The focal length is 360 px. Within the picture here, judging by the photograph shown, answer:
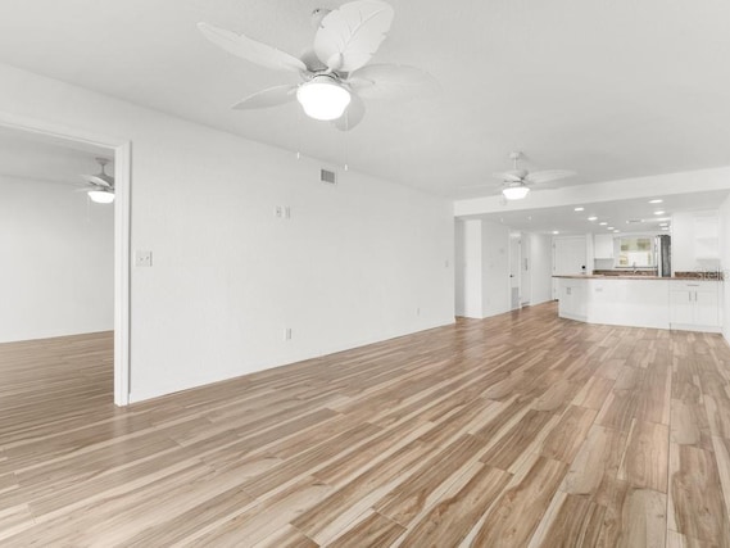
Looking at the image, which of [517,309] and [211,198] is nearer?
[211,198]

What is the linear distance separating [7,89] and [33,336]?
16.4 feet

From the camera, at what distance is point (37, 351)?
505 cm

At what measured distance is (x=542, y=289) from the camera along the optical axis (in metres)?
12.0

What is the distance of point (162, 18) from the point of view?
202 centimetres

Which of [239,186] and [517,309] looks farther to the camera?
[517,309]

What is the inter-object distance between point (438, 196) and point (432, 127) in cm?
353

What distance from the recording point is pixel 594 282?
763 centimetres

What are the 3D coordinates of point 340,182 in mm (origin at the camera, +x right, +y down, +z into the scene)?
(-353, -1309, 5107)

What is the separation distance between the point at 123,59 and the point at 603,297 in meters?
8.58

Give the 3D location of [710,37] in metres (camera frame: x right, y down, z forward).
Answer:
(2.09, -1.43, 2.20)

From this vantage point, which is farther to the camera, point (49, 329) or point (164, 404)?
point (49, 329)

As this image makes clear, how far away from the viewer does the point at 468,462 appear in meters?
2.16

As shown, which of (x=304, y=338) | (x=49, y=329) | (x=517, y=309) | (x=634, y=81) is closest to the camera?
(x=634, y=81)

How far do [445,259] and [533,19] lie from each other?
5501 millimetres

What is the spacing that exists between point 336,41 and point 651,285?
7895 mm

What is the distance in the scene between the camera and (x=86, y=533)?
156 cm

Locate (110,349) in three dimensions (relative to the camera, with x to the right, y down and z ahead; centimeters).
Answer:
(-373, 111, 517)

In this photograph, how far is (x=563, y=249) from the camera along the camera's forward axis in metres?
12.6

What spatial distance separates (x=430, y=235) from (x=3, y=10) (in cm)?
601

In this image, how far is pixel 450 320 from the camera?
754 cm

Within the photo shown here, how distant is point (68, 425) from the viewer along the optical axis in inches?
105

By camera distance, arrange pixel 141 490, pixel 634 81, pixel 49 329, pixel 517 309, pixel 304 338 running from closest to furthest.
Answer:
pixel 141 490
pixel 634 81
pixel 304 338
pixel 49 329
pixel 517 309
